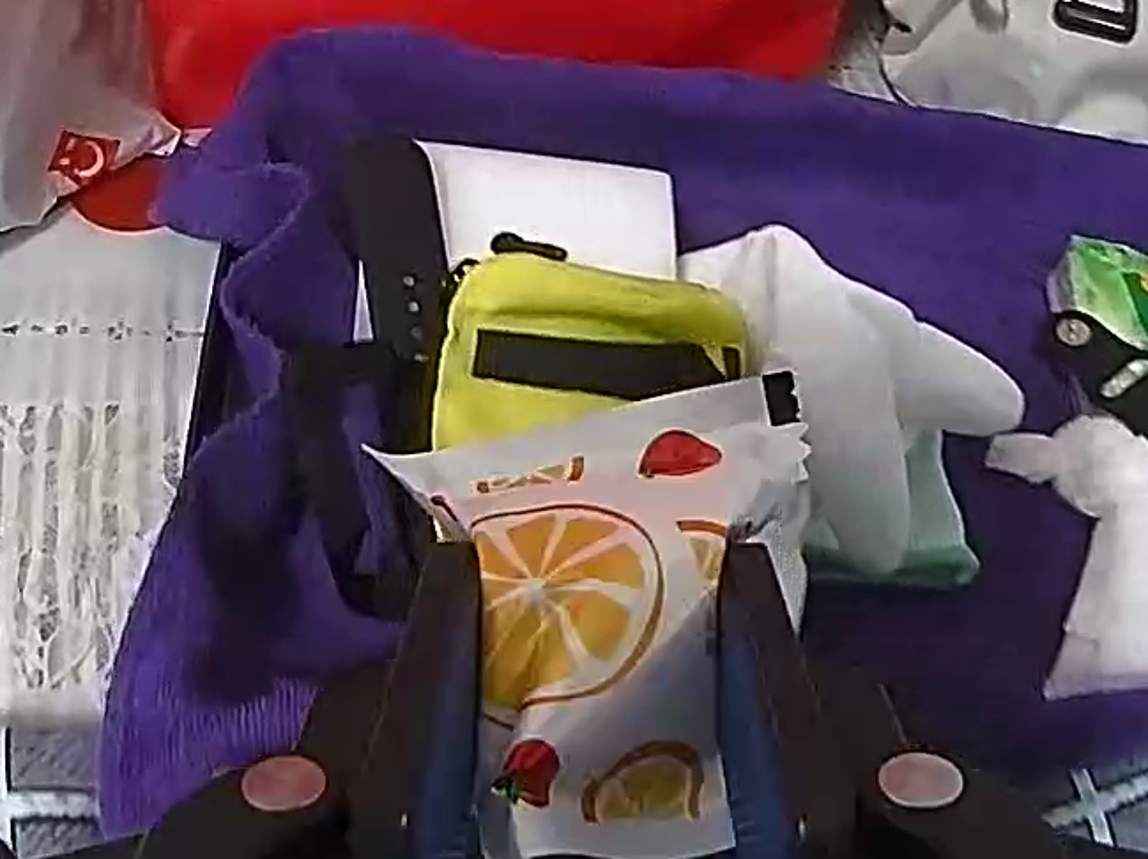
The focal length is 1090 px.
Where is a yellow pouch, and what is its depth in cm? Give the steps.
Position in the image: (547, 336)
Edge pixels: (437, 360), (713, 290)
Size in pixels = sqrt((713 - 437)^2 + (360 - 290)^2) = 285 px
Actual size: about 6.2 cm
Distance = focal length * actual size / size in pixels = 1090 * 6.2 / 285 = 23.7 cm
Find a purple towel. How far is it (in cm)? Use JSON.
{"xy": [950, 209], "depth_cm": 35.2}
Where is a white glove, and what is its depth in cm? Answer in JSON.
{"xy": [1138, 631], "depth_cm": 24.5}
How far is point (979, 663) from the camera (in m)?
0.251
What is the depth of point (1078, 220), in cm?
35.0
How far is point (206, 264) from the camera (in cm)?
29.5
